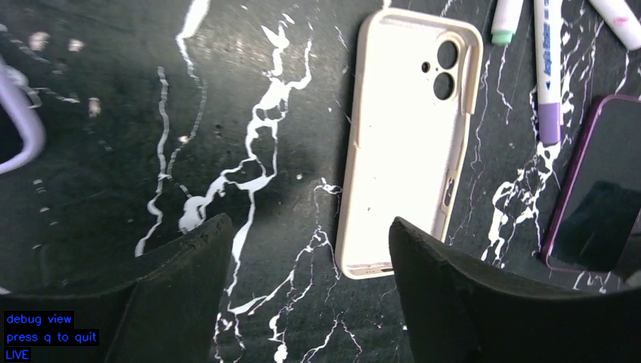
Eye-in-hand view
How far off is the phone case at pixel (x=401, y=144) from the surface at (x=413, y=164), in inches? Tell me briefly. Around 0.7 inches, point to point.
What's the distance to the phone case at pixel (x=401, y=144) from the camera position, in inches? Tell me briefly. Estimated at 7.5 inches.
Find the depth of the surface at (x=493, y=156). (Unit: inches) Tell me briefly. Roughly 9.0 inches.
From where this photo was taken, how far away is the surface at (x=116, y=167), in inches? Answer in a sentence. It's 5.7 inches away.
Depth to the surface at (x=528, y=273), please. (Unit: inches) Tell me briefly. Estimated at 11.2 inches.
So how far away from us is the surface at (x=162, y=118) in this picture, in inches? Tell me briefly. Close to 5.7 inches.
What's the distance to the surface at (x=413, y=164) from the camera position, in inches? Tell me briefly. 7.8 inches from the camera.
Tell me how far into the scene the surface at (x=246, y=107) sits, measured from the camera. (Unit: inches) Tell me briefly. About 6.2 inches from the camera.
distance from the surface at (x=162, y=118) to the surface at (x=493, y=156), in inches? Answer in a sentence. My estimate is 8.3 inches.
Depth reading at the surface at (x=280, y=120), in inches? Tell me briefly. Around 6.5 inches.
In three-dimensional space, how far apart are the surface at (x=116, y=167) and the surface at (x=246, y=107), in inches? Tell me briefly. Approximately 2.5 inches.
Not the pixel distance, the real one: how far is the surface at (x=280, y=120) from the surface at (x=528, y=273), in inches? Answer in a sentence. That's roughly 10.3 inches.
